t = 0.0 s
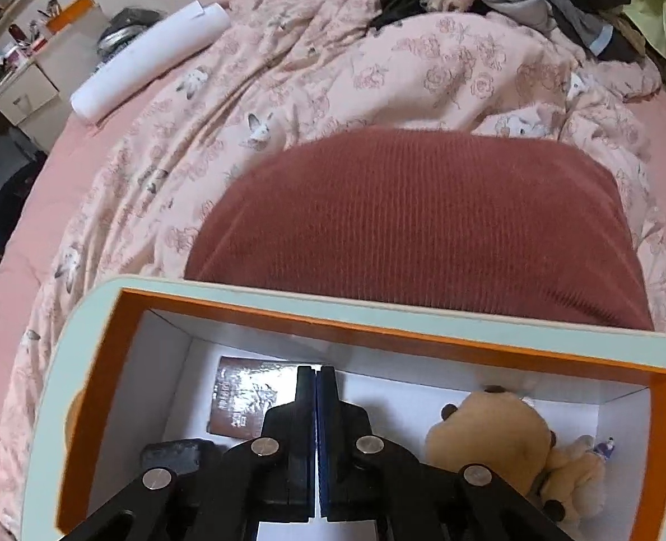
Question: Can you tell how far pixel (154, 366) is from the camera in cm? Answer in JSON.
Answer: {"answer_cm": 14.3}

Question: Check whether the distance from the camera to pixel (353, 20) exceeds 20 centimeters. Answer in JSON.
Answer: {"answer": true}

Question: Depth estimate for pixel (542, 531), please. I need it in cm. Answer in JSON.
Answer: {"answer_cm": 4.2}

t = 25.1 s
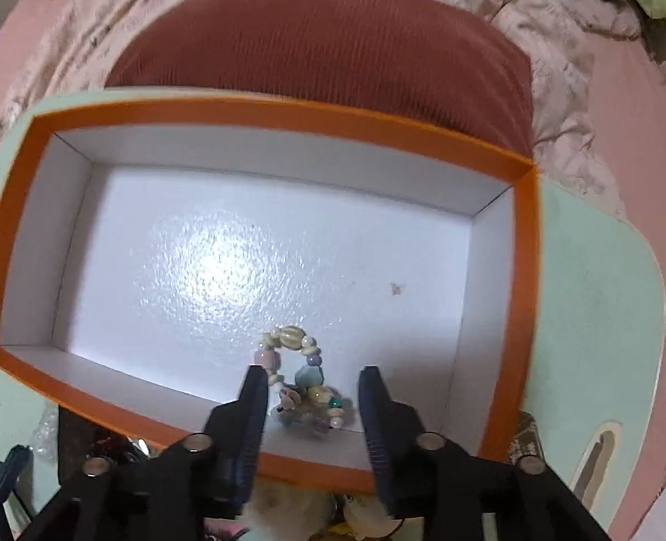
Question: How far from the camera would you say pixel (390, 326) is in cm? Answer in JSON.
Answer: {"answer_cm": 17.2}

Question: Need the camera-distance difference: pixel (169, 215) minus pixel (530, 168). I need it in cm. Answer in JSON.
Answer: {"answer_cm": 4.6}

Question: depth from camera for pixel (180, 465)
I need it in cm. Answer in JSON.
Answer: {"answer_cm": 6.3}

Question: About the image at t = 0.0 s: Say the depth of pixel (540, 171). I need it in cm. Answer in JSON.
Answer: {"answer_cm": 19.2}

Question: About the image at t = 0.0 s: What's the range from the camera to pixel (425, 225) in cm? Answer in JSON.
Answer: {"answer_cm": 17.9}

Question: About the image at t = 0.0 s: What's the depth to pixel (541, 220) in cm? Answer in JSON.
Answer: {"answer_cm": 17.2}

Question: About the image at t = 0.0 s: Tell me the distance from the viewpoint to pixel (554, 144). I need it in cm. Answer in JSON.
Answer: {"answer_cm": 22.0}

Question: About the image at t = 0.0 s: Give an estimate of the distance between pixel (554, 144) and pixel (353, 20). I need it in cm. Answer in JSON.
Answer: {"answer_cm": 31.7}

